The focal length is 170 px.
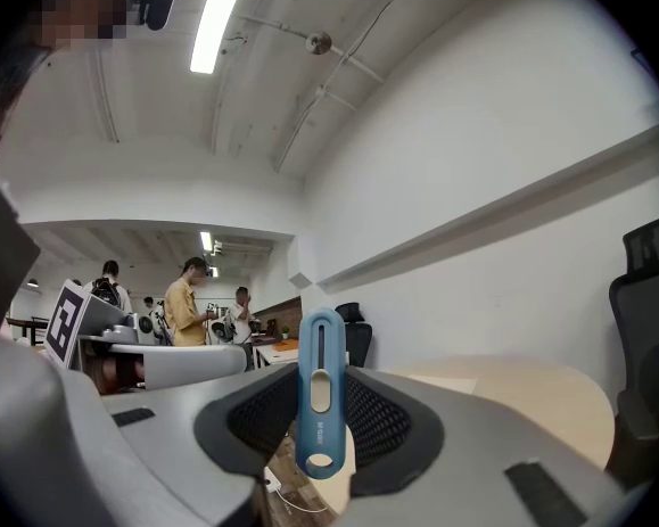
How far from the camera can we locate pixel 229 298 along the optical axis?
202.61 inches

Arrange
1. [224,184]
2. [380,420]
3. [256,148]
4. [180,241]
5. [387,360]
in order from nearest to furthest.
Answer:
[380,420] → [387,360] → [224,184] → [256,148] → [180,241]

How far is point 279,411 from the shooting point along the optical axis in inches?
2.91

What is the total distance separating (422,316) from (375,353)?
55.8 centimetres

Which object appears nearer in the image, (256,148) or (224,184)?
(224,184)

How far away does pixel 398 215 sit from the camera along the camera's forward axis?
1082mm

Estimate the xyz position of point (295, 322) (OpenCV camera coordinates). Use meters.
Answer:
(-0.596, 1.035, 2.864)

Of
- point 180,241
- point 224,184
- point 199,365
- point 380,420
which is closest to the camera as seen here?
point 380,420

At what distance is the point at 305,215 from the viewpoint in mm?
2248

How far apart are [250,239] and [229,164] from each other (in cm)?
200.7

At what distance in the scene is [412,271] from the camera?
1.12 m

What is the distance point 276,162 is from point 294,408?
2.69 m

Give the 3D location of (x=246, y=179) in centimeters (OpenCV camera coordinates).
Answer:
(-102.4, -106.7, 192.3)

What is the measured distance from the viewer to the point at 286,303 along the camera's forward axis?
3147 millimetres

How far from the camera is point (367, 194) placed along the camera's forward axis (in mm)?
1344

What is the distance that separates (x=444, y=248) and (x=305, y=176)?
2.17m

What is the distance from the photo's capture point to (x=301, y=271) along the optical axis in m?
1.95

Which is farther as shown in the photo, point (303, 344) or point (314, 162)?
point (314, 162)

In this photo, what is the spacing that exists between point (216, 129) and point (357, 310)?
2.44 m

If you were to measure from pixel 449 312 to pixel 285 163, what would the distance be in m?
2.43

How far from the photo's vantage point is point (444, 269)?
0.94 meters

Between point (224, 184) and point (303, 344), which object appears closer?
point (303, 344)

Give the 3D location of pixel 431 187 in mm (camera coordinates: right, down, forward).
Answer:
(595, -450, 890)
